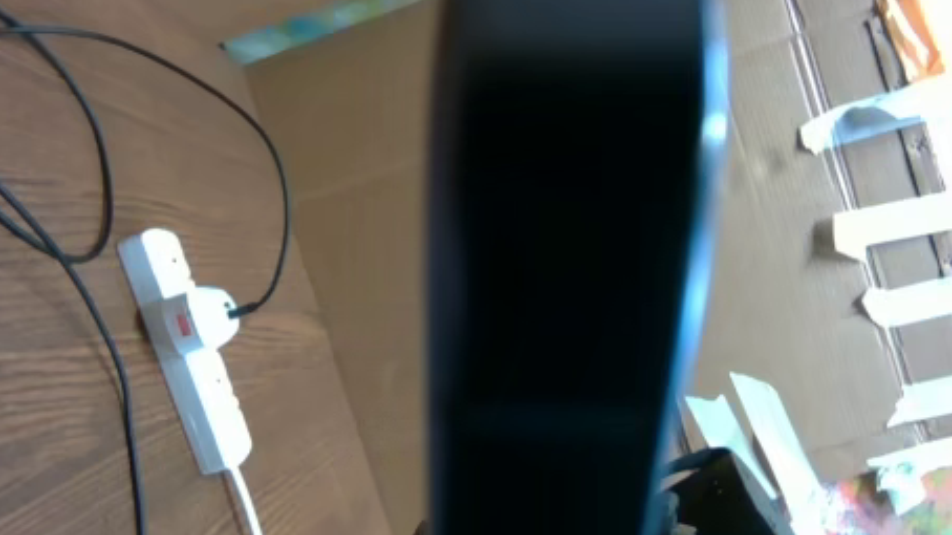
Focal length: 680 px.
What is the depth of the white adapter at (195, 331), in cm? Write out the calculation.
True size ≈ 20.5 cm
Opposite edges: (157, 229), (244, 458)
Size in the image = √((244 - 157)² + (458 - 229)²) = 245 px
Distance from the camera = focal length · true size / size in the image = 680 · 20.5 / 245 = 56.9 cm
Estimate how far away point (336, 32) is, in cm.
96.9
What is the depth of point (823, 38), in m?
0.890
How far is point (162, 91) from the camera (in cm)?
70.5
